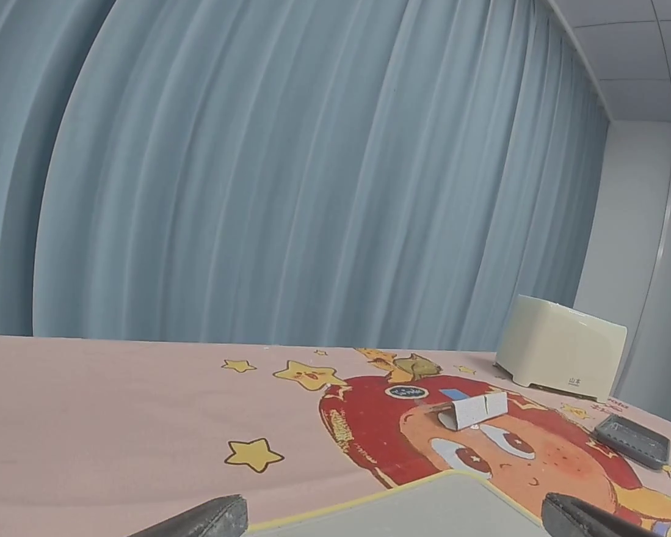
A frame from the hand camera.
**Question:** Which object, pixel [640, 383] or pixel [291, 130], has more distance to the camera?
**Answer:** Pixel [640, 383] is the more distant one.

**Question:** is the camera less than 0.4 m away from pixel [138, 298]
**Answer:** no

**Question:** Which is closest to the camera between pixel [287, 305] and pixel [434, 280]?
**Answer:** I'd say pixel [287, 305].

**Question:** Please report the distance between the lens and pixel [654, 344]. A rough figure will do.
**Answer:** It's 1.6 m away.

**Question:** Measure pixel [434, 280] to pixel [138, 298], straight line. A rough figure will do.
**Answer:** Looks like 1.1 m.

**Question:** So how far away from us is pixel [455, 256] in this picture? A rough figure will do.
**Answer:** Somewhere near 1.4 m.

